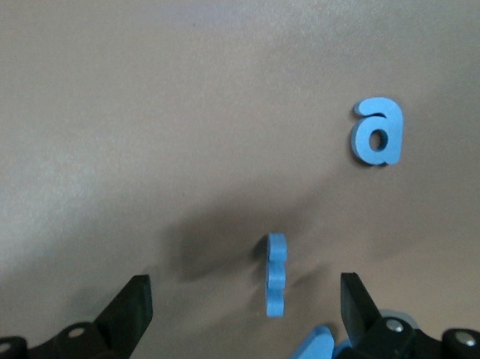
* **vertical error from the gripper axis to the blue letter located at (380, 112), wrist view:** up: 84 millimetres
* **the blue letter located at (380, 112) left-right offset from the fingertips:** right: 66 millimetres
